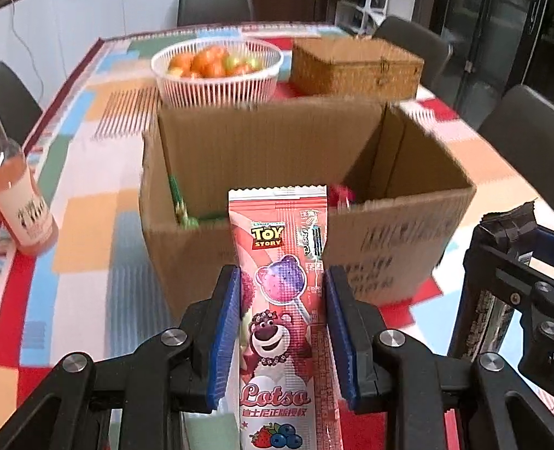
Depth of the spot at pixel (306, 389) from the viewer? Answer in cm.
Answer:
10.8
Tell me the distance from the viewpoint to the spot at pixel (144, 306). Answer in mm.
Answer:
309
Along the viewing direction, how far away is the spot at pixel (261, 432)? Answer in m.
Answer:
0.100
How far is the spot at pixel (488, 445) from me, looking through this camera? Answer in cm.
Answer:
4.8
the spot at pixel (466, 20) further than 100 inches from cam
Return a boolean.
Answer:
false
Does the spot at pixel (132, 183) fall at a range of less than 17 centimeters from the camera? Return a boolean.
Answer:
false
